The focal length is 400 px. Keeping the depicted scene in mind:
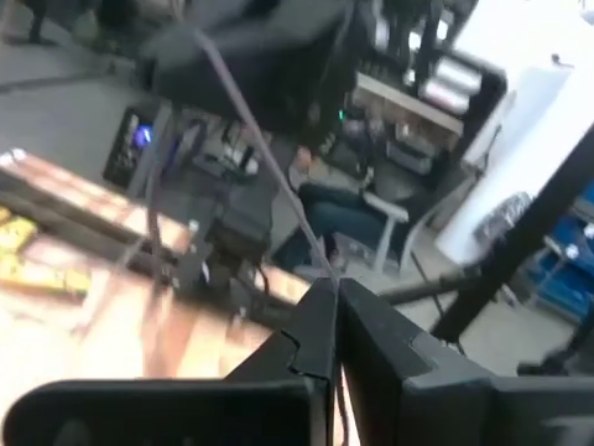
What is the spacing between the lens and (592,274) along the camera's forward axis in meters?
4.044

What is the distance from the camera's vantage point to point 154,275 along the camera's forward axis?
60.1cm

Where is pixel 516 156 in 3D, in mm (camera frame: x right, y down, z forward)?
(2384, -718, 4298)

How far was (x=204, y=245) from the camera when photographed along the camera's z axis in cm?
66.4

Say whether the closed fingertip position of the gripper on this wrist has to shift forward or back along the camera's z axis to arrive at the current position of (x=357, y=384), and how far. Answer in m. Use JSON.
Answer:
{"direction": "back", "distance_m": 0.026}

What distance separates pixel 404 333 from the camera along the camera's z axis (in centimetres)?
7.2

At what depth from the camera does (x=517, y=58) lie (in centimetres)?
411.7

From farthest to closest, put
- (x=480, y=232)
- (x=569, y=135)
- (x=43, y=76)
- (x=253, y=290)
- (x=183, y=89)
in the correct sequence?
(x=480, y=232) > (x=569, y=135) > (x=43, y=76) > (x=253, y=290) > (x=183, y=89)

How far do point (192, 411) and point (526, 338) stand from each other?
4306 millimetres

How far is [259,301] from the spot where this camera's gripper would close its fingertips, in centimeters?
55.3

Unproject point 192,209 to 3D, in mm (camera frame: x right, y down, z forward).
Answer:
(-619, -76, 2388)

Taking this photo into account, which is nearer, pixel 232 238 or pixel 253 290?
pixel 232 238

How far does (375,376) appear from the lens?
7.0cm

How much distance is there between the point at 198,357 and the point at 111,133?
314.0 centimetres

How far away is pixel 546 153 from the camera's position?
13.464 feet

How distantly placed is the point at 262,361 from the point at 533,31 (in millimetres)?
5005

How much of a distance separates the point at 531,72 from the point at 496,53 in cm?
40.1

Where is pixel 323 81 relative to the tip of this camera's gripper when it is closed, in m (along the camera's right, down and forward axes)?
(-0.002, -0.075, 0.046)

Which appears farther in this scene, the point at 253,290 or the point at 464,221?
the point at 464,221

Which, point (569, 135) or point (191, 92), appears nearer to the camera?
point (191, 92)

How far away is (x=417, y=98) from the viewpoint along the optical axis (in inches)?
6.06

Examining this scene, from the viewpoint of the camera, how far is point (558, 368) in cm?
67.7

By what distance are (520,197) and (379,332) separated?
4.780m

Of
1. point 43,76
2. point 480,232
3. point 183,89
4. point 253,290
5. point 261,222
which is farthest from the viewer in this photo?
point 480,232

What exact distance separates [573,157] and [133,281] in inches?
24.46

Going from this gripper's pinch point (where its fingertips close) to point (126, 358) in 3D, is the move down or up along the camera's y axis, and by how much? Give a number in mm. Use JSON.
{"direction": "down", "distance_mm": 135}

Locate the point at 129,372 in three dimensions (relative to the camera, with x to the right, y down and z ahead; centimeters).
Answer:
(-18.7, 16.7, 44.7)
